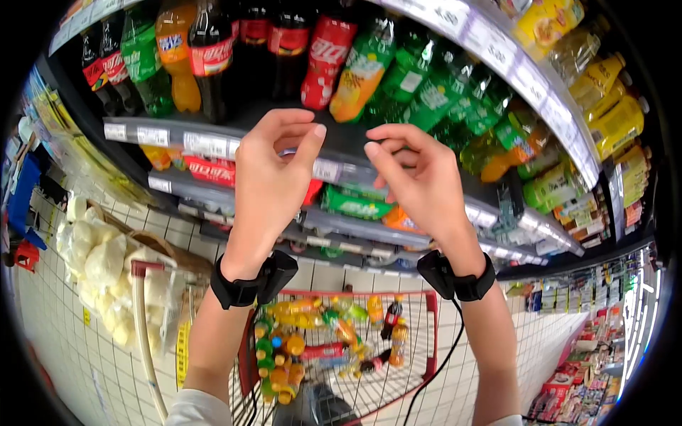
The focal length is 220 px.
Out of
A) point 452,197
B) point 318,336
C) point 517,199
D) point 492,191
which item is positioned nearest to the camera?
point 452,197

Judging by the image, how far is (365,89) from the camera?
304 mm

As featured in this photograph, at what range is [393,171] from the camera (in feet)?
0.64

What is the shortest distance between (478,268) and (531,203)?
0.38m

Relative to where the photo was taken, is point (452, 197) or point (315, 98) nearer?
point (452, 197)

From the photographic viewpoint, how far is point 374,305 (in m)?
0.76

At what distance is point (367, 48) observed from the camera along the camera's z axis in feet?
0.78

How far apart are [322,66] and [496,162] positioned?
427mm

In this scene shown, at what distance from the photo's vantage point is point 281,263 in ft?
0.77

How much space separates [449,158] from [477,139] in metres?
0.33

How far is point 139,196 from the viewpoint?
1.824 feet

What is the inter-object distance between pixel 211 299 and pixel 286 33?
360mm

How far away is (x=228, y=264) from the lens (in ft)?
0.60

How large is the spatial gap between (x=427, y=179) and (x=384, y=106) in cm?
21.0

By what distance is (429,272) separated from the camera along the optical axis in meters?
0.24

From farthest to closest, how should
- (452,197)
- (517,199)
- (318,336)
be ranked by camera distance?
1. (318,336)
2. (517,199)
3. (452,197)

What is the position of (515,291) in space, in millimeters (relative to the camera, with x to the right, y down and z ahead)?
(1320, 582, 1143)

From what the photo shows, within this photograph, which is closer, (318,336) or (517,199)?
(517,199)

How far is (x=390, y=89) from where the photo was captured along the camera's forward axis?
0.983 ft

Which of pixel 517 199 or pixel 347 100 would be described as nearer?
pixel 347 100

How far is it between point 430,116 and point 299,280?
3.847ft

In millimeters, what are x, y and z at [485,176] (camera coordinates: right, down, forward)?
(366, -88, 448)

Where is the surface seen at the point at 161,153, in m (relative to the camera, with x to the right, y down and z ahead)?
(-0.504, -0.168, 0.467)
